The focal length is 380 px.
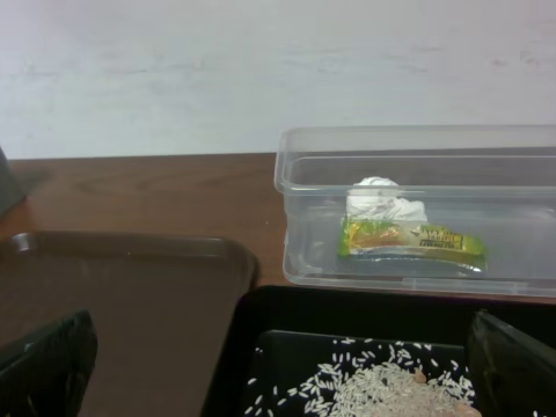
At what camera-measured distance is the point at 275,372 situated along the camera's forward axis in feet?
0.89

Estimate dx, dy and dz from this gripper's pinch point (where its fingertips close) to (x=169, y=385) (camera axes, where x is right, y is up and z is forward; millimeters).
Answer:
(-77, -92, 173)

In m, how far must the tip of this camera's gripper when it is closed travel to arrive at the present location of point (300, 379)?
0.19

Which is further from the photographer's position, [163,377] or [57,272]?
[57,272]

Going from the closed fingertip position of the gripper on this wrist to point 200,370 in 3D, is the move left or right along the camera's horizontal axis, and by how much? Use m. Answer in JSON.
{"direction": "left", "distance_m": 0.056}

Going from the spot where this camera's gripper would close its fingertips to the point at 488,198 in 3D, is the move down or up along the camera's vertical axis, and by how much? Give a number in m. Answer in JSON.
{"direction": "up", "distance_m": 0.043}

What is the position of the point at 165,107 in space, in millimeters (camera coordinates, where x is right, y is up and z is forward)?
(-178, 159, 588)

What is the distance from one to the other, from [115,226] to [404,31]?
0.46m

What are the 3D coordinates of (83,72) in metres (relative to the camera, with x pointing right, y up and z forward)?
(-0.296, 0.208, 0.567)

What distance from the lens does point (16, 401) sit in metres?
0.07

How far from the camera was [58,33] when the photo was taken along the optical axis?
0.54 m

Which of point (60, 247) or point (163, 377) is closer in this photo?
point (163, 377)

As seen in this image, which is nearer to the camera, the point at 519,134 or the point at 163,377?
the point at 163,377

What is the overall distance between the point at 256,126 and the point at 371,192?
333 millimetres

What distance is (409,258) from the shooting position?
0.35m

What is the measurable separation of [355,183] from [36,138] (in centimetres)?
54.6

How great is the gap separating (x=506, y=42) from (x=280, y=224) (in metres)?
0.41

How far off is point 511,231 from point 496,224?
1.6cm

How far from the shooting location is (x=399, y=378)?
26.1 cm

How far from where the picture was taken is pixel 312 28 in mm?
519

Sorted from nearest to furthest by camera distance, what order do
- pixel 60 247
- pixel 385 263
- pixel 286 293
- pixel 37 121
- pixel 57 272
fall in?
1. pixel 286 293
2. pixel 385 263
3. pixel 57 272
4. pixel 60 247
5. pixel 37 121

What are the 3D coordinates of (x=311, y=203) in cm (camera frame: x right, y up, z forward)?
(2.8, 0.4, 31.8)

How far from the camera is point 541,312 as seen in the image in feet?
0.86

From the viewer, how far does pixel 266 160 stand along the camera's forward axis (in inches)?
23.33

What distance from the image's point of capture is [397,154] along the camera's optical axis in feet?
1.29

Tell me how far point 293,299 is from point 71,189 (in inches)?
16.08

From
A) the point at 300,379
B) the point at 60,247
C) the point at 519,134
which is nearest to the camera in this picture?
the point at 300,379
